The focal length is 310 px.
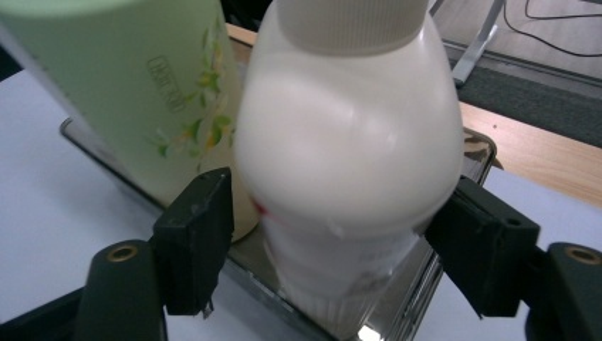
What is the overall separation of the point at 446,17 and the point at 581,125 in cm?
82.3

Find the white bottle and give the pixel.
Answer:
(348,155)

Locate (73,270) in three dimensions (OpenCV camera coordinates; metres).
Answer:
(-0.175, 0.078, 0.236)

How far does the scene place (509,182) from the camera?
0.853ft

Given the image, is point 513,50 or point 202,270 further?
point 513,50

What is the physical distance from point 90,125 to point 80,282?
15.7cm

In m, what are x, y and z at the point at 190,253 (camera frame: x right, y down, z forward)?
(-0.025, 0.019, 0.069)

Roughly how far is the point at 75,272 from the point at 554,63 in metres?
1.746

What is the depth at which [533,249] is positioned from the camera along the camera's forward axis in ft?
0.226

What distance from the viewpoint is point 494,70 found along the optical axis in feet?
4.299

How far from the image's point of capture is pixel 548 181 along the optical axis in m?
0.282

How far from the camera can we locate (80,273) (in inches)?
9.22

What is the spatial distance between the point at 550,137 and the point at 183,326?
37.9 cm

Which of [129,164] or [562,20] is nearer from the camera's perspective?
[129,164]

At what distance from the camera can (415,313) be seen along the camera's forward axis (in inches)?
7.86

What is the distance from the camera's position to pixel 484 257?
72mm

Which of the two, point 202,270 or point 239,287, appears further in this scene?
point 239,287

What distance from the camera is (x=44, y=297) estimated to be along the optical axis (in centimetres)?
22.5
